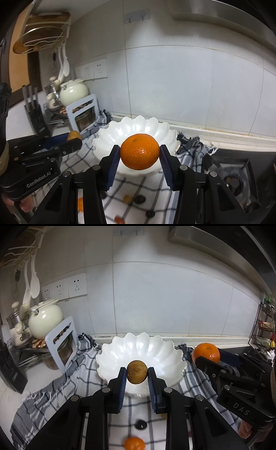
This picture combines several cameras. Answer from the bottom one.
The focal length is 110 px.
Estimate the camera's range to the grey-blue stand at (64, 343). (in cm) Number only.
34.2
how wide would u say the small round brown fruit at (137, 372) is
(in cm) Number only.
2.3
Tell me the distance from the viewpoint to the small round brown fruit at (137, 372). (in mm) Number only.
111
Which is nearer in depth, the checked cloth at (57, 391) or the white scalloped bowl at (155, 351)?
checked cloth
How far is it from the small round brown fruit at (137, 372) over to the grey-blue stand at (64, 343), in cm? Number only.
36.5
